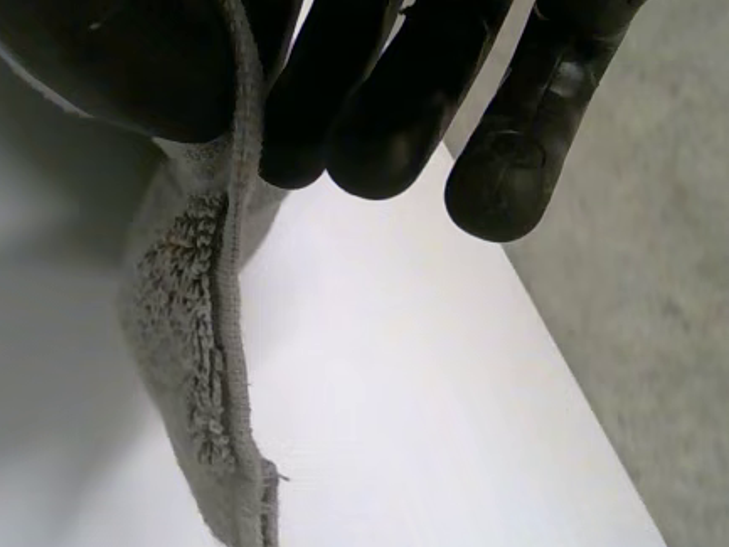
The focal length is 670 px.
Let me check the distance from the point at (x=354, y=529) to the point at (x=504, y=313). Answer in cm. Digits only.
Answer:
31.5
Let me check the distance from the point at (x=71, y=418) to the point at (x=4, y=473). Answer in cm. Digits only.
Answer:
3.1
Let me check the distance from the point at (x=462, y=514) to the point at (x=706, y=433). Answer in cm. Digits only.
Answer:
33.9
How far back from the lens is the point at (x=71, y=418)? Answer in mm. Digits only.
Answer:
229
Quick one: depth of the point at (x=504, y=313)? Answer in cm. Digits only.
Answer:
59.6
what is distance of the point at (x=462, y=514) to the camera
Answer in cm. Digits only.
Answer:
40.3
